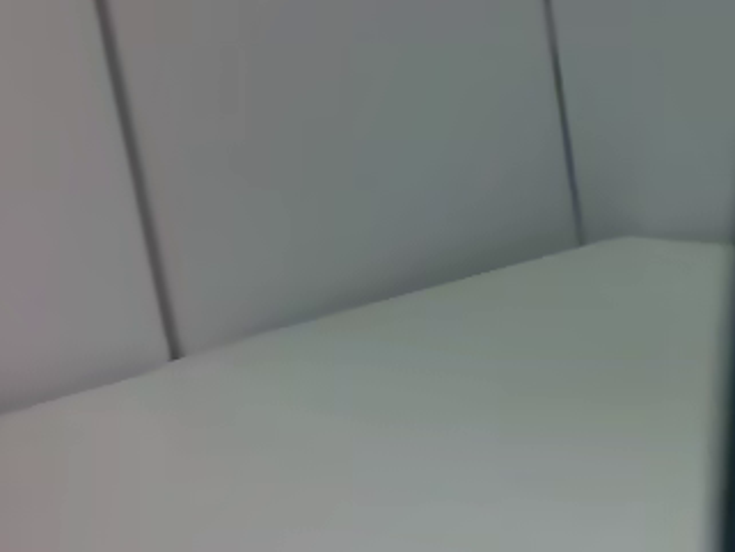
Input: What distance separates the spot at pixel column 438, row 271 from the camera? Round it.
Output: 1.13 m
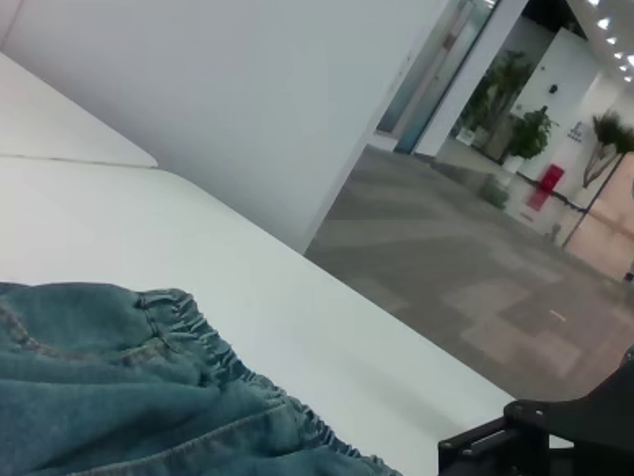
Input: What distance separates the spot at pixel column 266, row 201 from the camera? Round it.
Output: 0.96 m
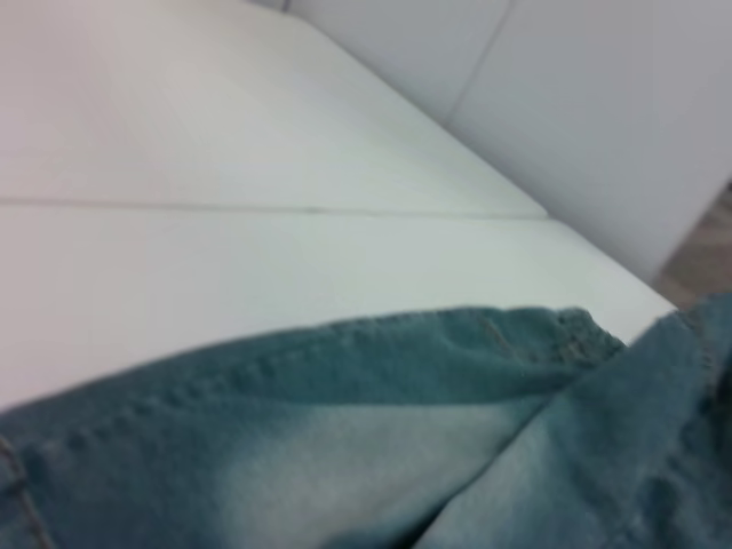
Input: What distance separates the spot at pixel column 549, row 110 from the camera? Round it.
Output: 1.01 m
